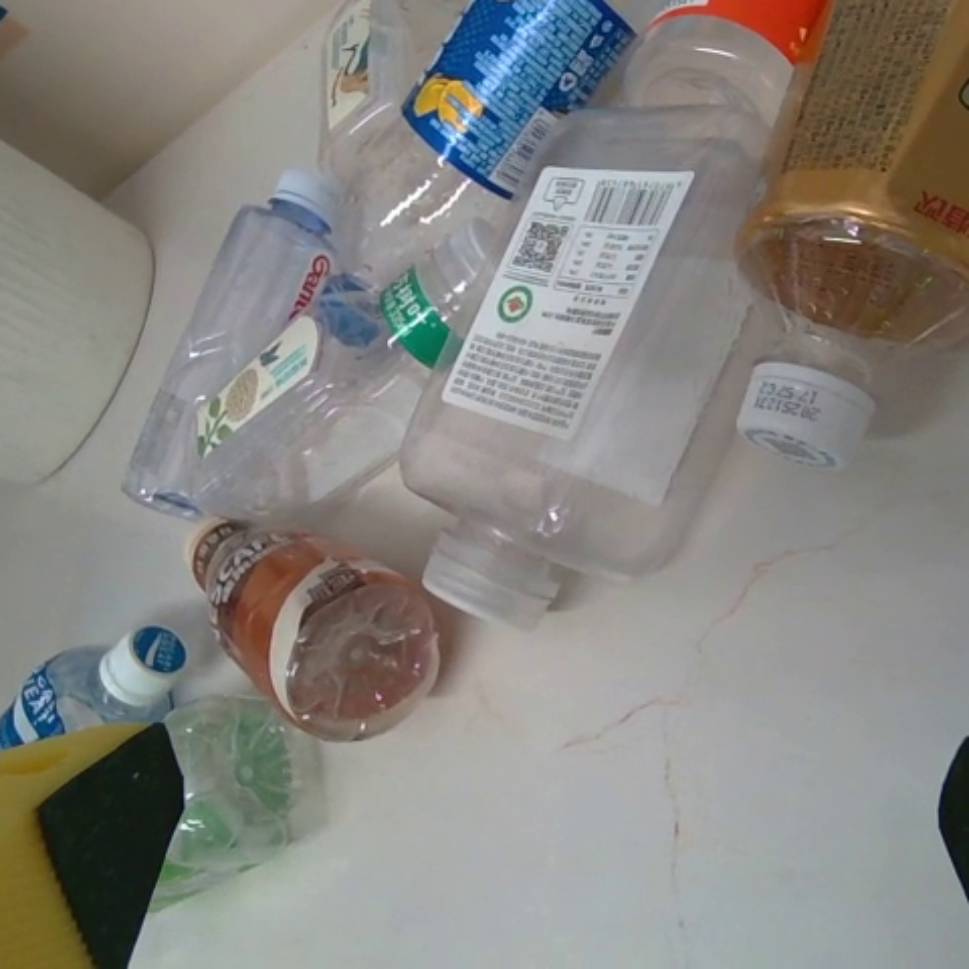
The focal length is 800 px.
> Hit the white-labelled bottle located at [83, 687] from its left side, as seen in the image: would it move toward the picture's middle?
yes
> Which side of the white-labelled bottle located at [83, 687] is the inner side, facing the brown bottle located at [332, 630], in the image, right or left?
right
